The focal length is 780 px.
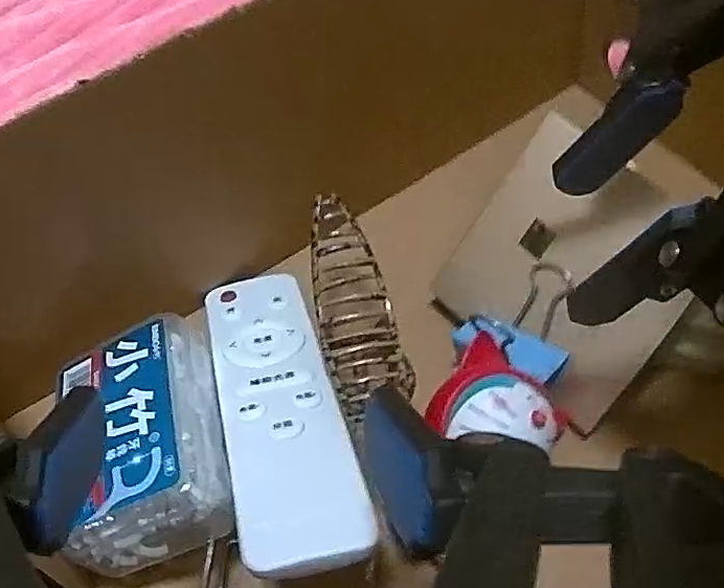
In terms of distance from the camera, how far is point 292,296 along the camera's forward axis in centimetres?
30.2

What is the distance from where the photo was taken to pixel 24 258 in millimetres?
245

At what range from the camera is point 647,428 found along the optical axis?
0.927 ft

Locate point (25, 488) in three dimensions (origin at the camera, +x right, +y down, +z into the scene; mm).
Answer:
(-44, 27, 96)

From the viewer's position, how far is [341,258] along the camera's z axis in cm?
27.4

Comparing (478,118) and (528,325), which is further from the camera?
(478,118)

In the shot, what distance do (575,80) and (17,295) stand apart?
0.293 metres

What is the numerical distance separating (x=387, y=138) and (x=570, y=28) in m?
0.114

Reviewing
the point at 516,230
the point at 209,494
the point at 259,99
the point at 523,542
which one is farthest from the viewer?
the point at 516,230

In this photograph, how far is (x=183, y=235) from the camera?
288 millimetres

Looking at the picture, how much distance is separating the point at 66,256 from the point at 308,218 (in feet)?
0.357

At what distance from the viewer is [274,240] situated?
32.6cm

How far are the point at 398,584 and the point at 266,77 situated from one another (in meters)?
0.179

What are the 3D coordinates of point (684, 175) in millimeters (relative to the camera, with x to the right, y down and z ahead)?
(157, -53, 352)

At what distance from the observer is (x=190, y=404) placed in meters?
0.252

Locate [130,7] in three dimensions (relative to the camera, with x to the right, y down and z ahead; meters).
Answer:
(-0.149, -0.187, 0.470)

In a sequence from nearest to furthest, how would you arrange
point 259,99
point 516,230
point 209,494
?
point 209,494 < point 259,99 < point 516,230

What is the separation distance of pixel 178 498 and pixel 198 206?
110 mm

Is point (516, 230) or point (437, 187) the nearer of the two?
point (516, 230)

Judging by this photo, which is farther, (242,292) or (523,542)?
(242,292)

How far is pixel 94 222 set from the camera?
0.255 metres

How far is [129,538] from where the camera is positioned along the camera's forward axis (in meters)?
0.232

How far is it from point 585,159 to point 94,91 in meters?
0.156
